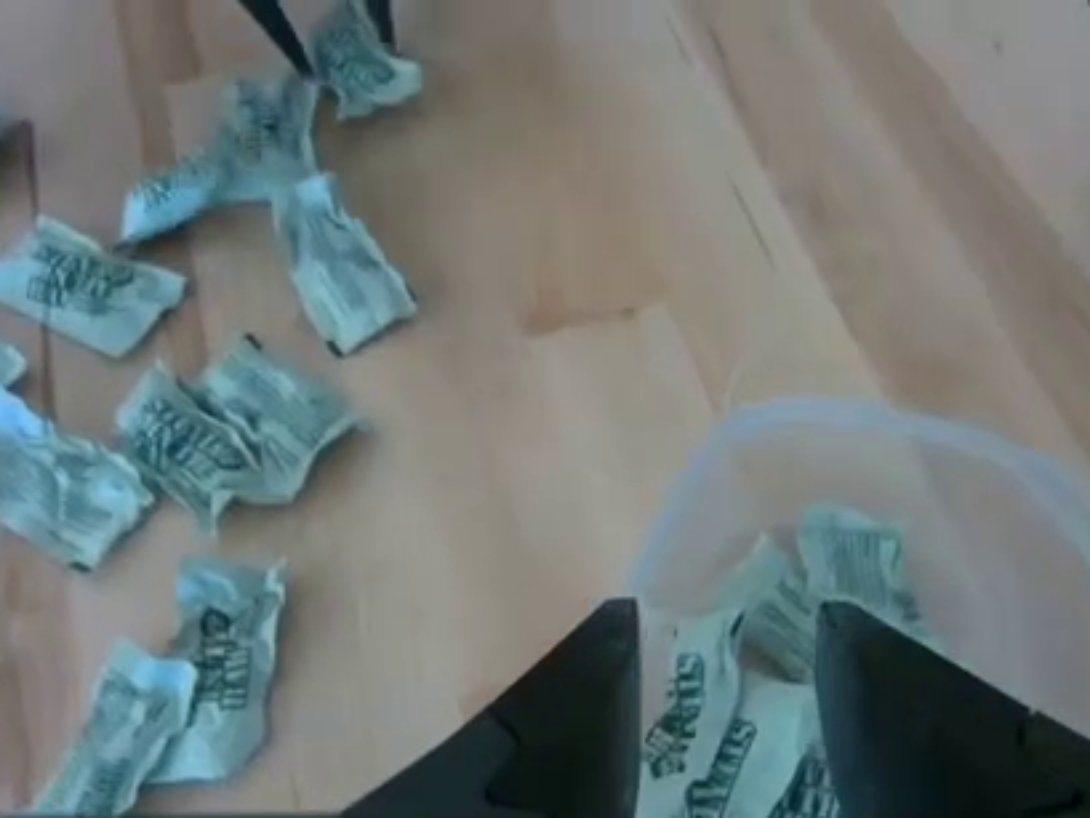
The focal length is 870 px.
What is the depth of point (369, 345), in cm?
24.9
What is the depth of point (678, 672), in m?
0.200
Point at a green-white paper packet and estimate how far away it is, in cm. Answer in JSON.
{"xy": [227, 590], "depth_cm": 21.1}
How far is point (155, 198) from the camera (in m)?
0.259
